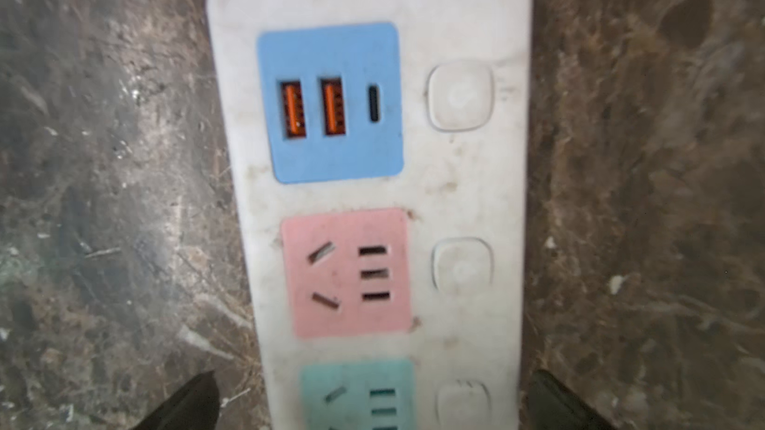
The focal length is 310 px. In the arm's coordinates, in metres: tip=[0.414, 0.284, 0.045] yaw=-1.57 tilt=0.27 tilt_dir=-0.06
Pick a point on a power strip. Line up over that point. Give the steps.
Power strip: pixel (373, 50)
Going straight down, the gripper lands at: (368, 388)
Error right in the image ≈ 0.001 m
Error up in the image ≈ 0.088 m
Image right, in the arm's axes = (cos(yaw), sin(yaw)) = (cos(-1.57), sin(-1.57)) = (0.001, -1.000)
Image up, in the arm's axes = (-sin(yaw), cos(yaw)) = (1.000, 0.001)
Move = error right * image right + error up * image up = 0.001 * (0.001, -1.000) + 0.088 * (1.000, 0.001) = (0.088, -0.001) m
New position = tip + move = (0.414, 0.284) + (0.088, -0.001) = (0.502, 0.283) m
Distance to move = sqrt(0.088^2 + (-0.001)^2) = 0.088 m
Lined up before moving (within 0.02 m)? 0.088 >= 0.02, so no
